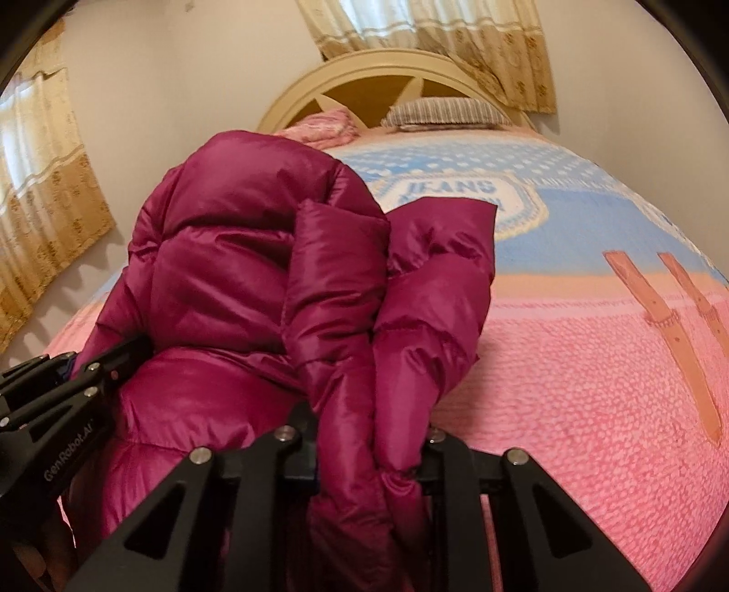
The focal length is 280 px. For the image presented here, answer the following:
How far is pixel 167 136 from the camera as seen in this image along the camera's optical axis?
140.8 cm

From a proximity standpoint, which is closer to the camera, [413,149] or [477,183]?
[477,183]

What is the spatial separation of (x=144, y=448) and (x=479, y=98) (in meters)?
1.818

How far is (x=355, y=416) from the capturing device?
0.244 feet

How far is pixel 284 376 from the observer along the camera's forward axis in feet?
0.400

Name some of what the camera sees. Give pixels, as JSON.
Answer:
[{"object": "pink-and-blue patterned bedspread", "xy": [592, 387]}]

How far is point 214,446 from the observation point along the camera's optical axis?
0.086 m

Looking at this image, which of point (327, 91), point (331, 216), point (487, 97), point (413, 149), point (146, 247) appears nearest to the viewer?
point (331, 216)

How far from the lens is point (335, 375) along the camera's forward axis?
0.282ft

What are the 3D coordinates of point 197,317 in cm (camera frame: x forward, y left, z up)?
(12.4, 7.9, -0.3)

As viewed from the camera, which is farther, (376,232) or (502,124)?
(502,124)

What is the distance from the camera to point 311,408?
0.297 ft

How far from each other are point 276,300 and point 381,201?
0.380m

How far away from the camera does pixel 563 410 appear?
0.138 metres

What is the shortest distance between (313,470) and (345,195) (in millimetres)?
124

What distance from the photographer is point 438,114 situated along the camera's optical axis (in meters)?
1.048

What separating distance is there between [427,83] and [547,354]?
1.660 meters

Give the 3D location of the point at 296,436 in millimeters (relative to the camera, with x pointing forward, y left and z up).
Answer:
(77, 18, -38)
